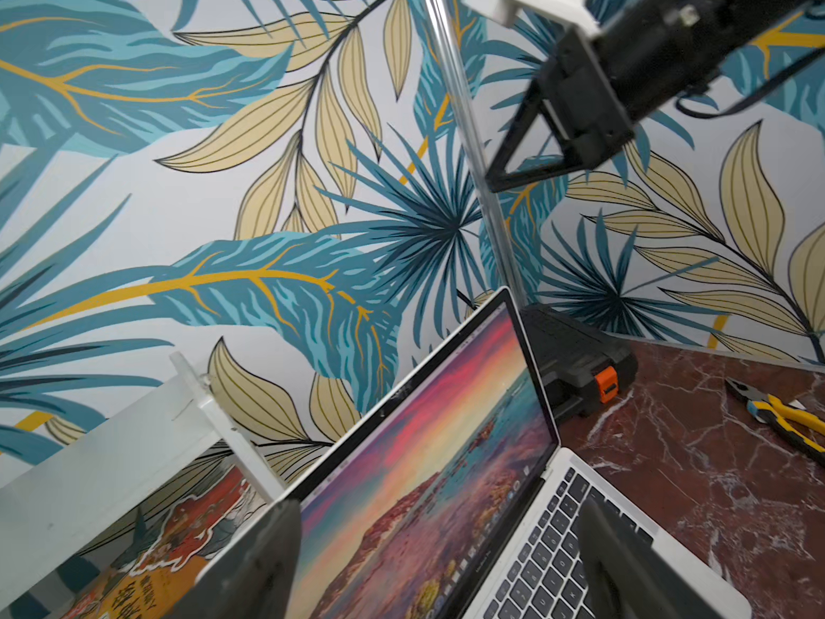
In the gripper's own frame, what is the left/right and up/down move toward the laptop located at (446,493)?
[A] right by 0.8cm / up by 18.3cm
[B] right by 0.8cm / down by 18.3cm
[B] right by 0.8cm / down by 18.3cm
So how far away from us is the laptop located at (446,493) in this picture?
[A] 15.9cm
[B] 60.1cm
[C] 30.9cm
[C] 30.9cm
